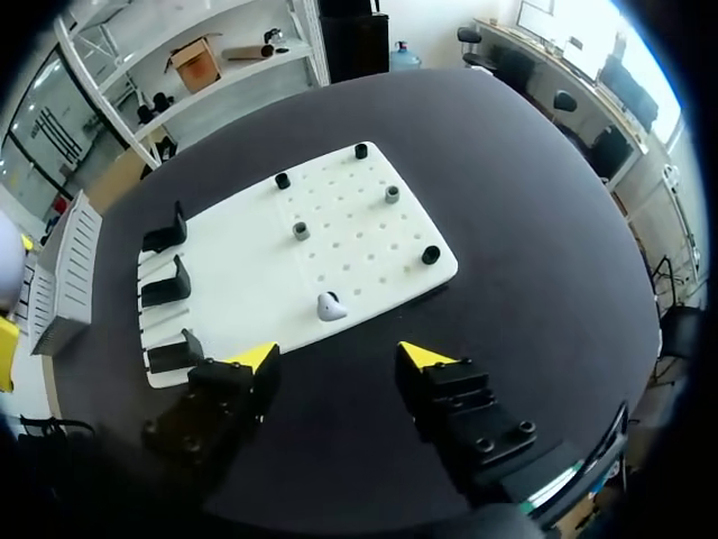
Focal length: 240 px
Find any board and give the pixel. Answer: 359,240
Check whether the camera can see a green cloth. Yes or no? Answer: No
Tell me the distance from the viewpoint to pixel 350,185. Tell me briefly. Answer: Estimated at 0.205 m.
distance from camera to the single white earbud? Tell me briefly. Answer: Close to 0.131 m.
Which has the larger depth value, pixel 230,158 or pixel 235,279? Tell me briefly. Answer: Pixel 230,158.
